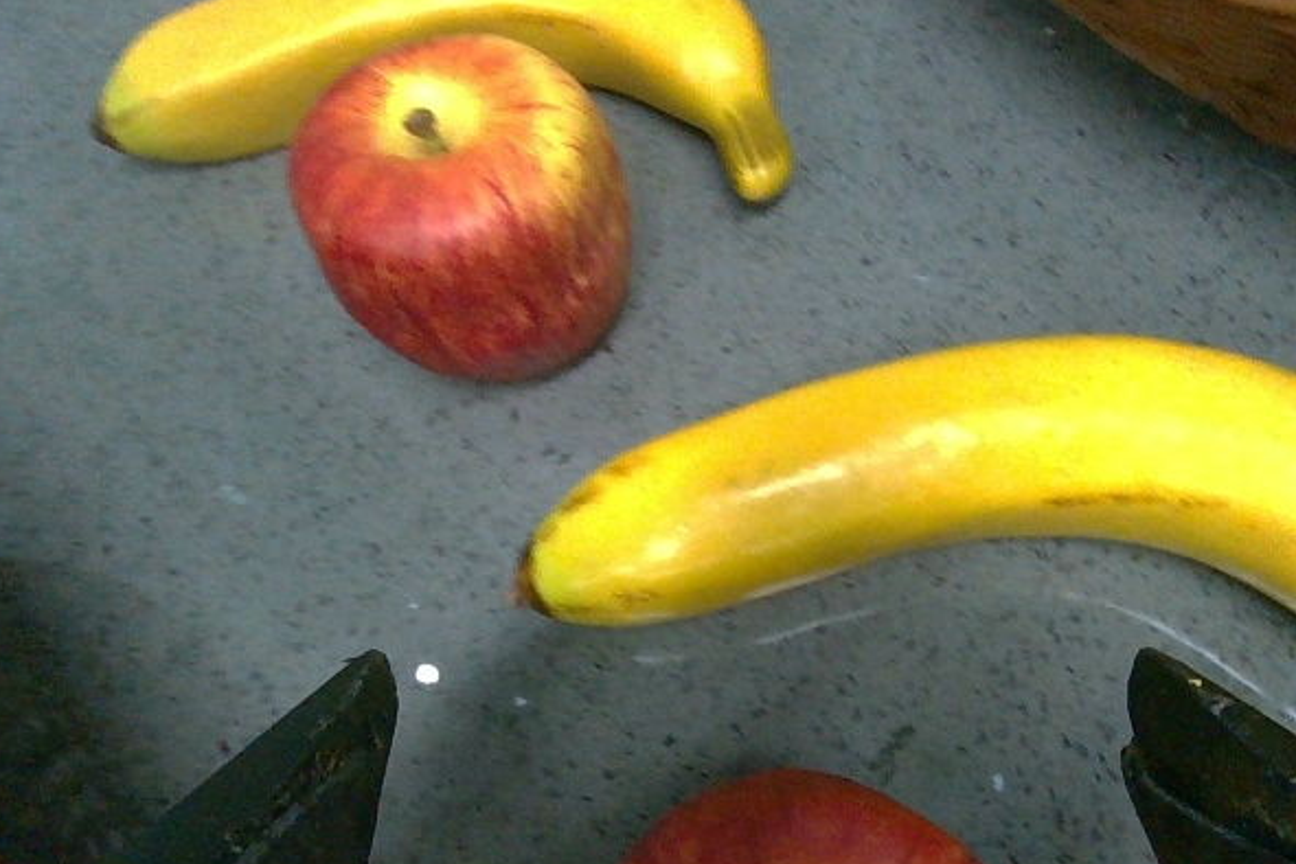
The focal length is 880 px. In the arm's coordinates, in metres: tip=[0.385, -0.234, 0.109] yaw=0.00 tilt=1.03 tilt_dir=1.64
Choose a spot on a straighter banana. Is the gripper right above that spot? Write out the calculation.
Straighter banana: pixel (1224, 459)
Spot straight below the gripper: (746, 790)
Error right in the picture ≈ 0.089 m
Error up in the picture ≈ 0.052 m
Picture right, in the arm's axes = (cos(yaw), sin(yaw)) = (cos(0.00), sin(0.00)) = (1.000, 0.000)
Picture up, in the arm's axes = (-sin(yaw), cos(yaw)) = (0.000, 1.000)
Move = error right × picture right + error up × picture up = 0.089 × (1.000, 0.000) + 0.052 × (0.000, 1.000) = (0.089, 0.052) m
New position = tip + move = (0.385, -0.234) + (0.089, 0.052) = (0.474, -0.182) m
Length of the move = √(0.089² + 0.052²) = 0.103 m
Lined up (within 0.02 m)? 0.103 ≥ 0.02, so no
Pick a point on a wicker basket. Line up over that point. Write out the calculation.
Wicker basket: pixel (1253, 25)
Spot straight below the gripper: (746, 790)
Error right in the picture ≈ 0.117 m
Error up in the picture ≈ 0.154 m
Picture right, in the arm's axes = (cos(yaw), sin(yaw)) = (cos(0.00), sin(0.00)) = (1.000, 0.000)
Picture up, in the arm's axes = (-sin(yaw), cos(yaw)) = (0.000, 1.000)
Move = error right × picture right + error up × picture up = 0.117 × (1.000, 0.000) + 0.154 × (0.000, 1.000) = (0.117, 0.154) m
New position = tip + move = (0.385, -0.234) + (0.117, 0.154) = (0.502, -0.080) m
Length of the move = √(0.117² + 0.154²) = 0.193 m
Lined up already (within 0.02 m)? 0.193 ≥ 0.02, so no
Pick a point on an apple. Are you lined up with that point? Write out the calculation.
Apple: pixel (459, 185)
Spot straight below the gripper: (746, 790)
Error right in the picture ≈ -0.051 m
Error up in the picture ≈ 0.098 m
Picture right, in the arm's axes = (cos(yaw), sin(yaw)) = (cos(0.00), sin(0.00)) = (1.000, 0.000)
Picture up, in the arm's axes = (-sin(yaw), cos(yaw)) = (0.000, 1.000)
Move = error right × picture right + error up × picture up = -0.051 × (1.000, 0.000) + 0.098 × (0.000, 1.000) = (-0.051, 0.098) m
New position = tip + move = (0.385, -0.234) + (-0.051, 0.098) = (0.334, -0.136) m
Length of the move = √((-0.051)² + 0.098²) = 0.110 m
Lined up (within 0.02 m)? 0.110 ≥ 0.02, so no
